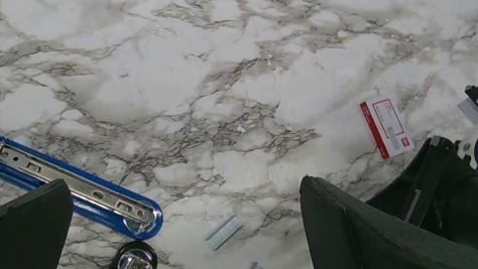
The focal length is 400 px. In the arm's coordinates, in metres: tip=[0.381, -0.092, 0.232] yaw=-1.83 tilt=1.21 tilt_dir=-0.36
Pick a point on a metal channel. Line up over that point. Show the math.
Metal channel: at (134, 265)
Spot straight below the gripper: (130, 233)
Gap right in the image ~ 0.004 m
Gap up in the image ~ -0.027 m
Image right, in the arm's axes = (cos(yaw), sin(yaw)) = (cos(-1.83), sin(-1.83)) = (-0.256, -0.967)
Image up, in the arm's axes = (-sin(yaw), cos(yaw)) = (0.967, -0.256)
Move = gap right * image right + gap up * image up = 0.004 * (-0.256, -0.967) + (-0.027) * (0.967, -0.256) = (-0.027, 0.003) m
New position = tip + move = (0.381, -0.092) + (-0.027, 0.003) = (0.354, -0.089) m
Length of the move = sqrt((-0.027)**2 + 0.003**2) = 0.027 m
Already lined up (within 0.02 m)? 0.027 >= 0.02, so no
